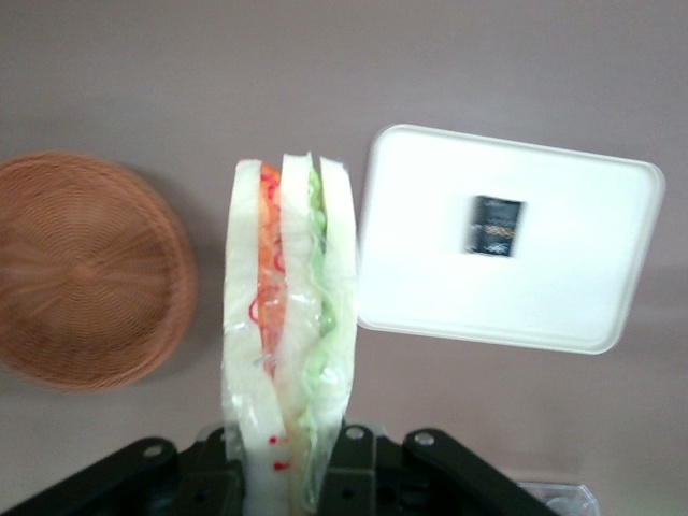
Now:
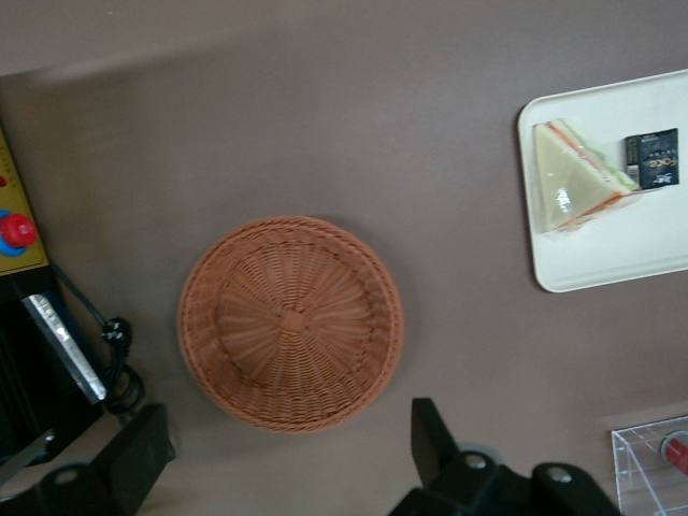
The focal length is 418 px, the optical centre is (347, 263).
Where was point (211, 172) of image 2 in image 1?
[33, 83]
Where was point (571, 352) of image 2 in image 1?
[367, 389]
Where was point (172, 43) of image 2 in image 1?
out of view
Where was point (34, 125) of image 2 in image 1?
out of view
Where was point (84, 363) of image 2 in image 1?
out of view
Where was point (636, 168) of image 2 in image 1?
[480, 228]
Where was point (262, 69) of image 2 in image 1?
out of view
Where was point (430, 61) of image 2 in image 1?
[303, 47]
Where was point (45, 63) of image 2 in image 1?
out of view
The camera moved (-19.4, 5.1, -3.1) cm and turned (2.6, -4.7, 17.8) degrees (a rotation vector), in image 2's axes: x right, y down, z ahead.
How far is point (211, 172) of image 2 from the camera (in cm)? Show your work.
Match in image 1: (33, 83)
Lens distortion: small
Corrected for the turn = (33, 83) rotated by (-2.6, 4.7, -17.8) degrees = (53, 206)
Shift in x = 53 - 211 = -158 px
Pixels from centre = 53 - 347 = -294 px
Depth = (focal length × move right - pixels from centre × move ahead) / shift = (418 × (-19.4) - (-294) × (-3.1)) / (-158) = (-8109.2 - 911.4) / (-158) = -9020.6 / (-158) = 57.1 cm
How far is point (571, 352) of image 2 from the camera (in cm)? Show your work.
Match in image 1: (367, 389)
Lens distortion: small
Corrected for the turn = (367, 389) rotated by (-2.6, 4.7, -17.8) degrees = (443, 393)
Shift in x = 443 - 571 = -128 px
Pixels from centre = 443 - 347 = 96 px
Depth = (focal length × move right - pixels from centre × move ahead) / shift = (418 × (-19.4) - 96 × (-3.1)) / (-128) = (-8109.2 - (-297.6)) / (-128) = -7811.6 / (-128) = 61.0 cm
